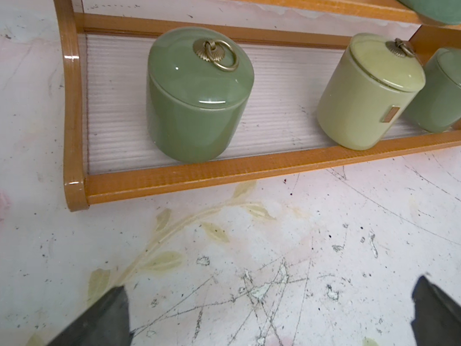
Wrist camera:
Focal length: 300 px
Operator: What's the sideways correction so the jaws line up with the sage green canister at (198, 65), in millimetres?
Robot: Lining my fingers up with the sage green canister at (198, 65) takes a sideways move of 49 mm to the left.
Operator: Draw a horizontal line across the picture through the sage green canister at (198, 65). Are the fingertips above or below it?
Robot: The fingertips appear below the sage green canister at (198, 65) in the picture.
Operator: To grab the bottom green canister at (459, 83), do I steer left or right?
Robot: To reach the bottom green canister at (459, 83), the hand has to go right.
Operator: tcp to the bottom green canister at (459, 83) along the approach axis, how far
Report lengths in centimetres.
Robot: In the gripper's forward direction, the gap from the tips to the bottom green canister at (459, 83) measures 25.5 cm.
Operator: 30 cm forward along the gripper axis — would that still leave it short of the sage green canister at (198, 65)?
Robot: Nope
